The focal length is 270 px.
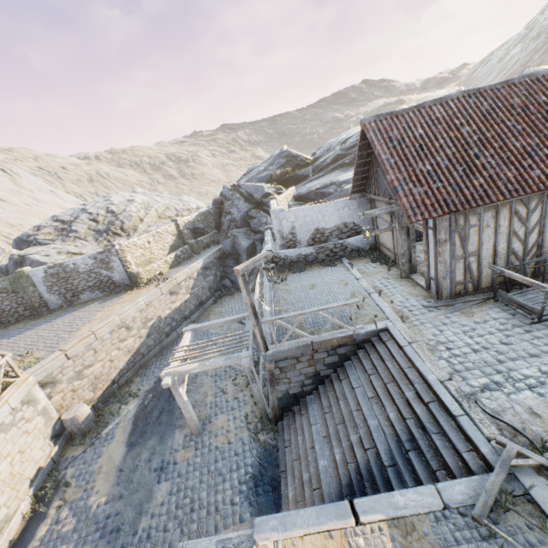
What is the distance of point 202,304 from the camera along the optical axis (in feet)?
67.9

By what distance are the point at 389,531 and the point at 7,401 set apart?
12861 millimetres

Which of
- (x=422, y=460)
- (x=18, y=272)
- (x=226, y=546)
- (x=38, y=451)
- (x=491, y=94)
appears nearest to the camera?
(x=226, y=546)

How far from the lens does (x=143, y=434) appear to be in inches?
443

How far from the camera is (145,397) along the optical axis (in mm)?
13305

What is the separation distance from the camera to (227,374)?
43.9 feet

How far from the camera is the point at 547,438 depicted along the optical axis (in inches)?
185

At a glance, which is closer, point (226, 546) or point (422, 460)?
point (226, 546)

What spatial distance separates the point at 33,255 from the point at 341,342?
2335 cm

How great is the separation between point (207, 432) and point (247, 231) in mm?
15301

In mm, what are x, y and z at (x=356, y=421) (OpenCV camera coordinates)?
(2190, 3915, 7262)

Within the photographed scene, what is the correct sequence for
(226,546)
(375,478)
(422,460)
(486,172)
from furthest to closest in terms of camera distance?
(486,172) > (375,478) > (422,460) > (226,546)

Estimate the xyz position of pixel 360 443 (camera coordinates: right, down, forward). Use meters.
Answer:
(2.19, 4.26, 6.91)

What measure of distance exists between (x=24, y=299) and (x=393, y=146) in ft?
76.2

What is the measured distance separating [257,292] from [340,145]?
22.6 metres

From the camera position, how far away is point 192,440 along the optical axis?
34.1 ft

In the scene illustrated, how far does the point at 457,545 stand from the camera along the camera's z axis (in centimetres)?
385

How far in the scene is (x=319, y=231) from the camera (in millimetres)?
14625

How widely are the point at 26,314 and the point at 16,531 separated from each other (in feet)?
45.9

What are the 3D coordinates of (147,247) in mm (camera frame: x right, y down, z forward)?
(-9500, -2029, 20609)

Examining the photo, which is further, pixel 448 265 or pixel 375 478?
pixel 448 265

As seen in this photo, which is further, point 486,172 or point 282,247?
point 282,247

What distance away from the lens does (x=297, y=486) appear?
754cm
